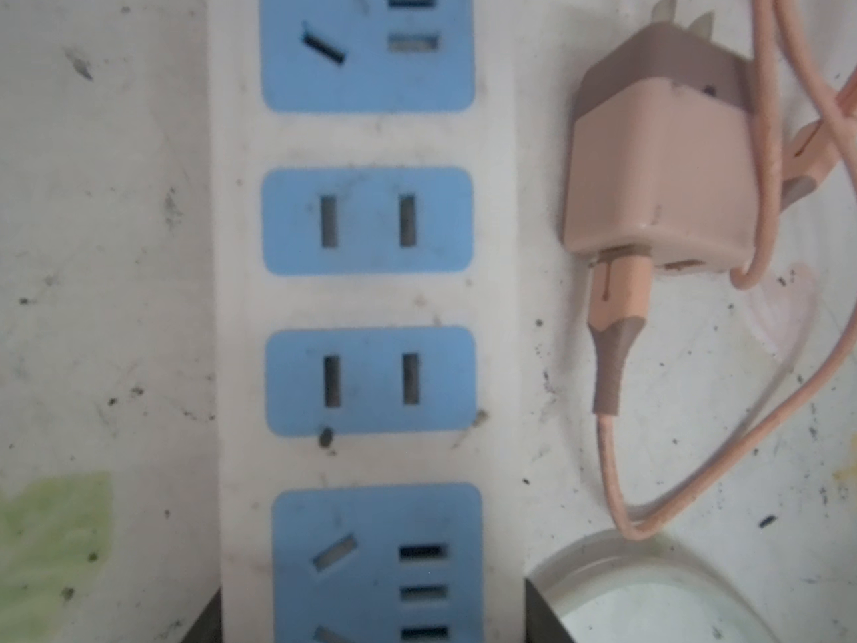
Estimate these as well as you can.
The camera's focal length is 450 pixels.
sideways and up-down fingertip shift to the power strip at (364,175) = left 0.001 meters, up 0.079 meters
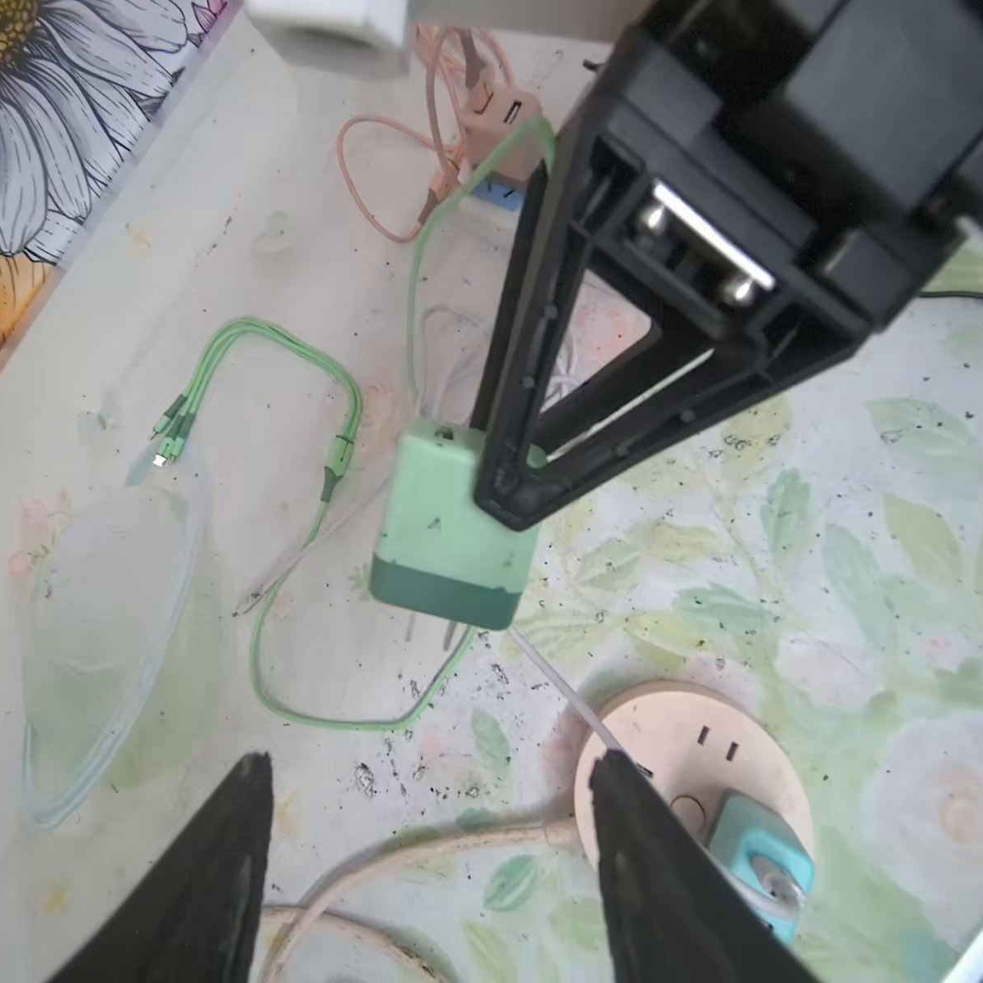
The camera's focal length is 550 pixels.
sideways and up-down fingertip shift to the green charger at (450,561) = right 0.006 meters, up 0.005 meters
